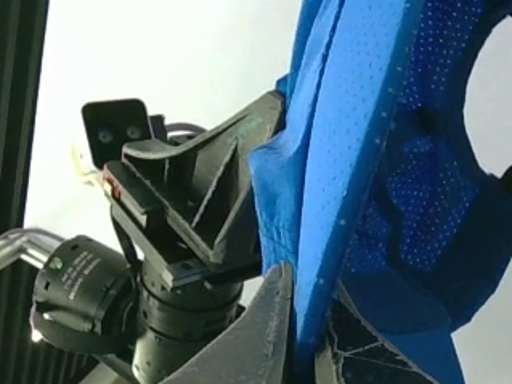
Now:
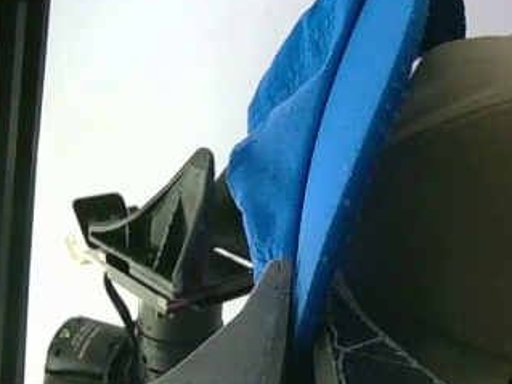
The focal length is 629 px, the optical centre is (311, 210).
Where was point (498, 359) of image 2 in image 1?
out of view
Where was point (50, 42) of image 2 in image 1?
out of view
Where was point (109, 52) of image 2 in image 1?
out of view
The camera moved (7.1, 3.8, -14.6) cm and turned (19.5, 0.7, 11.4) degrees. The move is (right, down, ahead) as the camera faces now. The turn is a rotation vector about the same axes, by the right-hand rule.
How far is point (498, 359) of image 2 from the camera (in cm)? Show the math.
Match in image 1: out of view, so can't triangulate
Estimated depth ≈ 16.7 cm
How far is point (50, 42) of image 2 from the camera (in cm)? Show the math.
Match in image 1: out of view, so can't triangulate
Estimated depth ≈ 100.8 cm
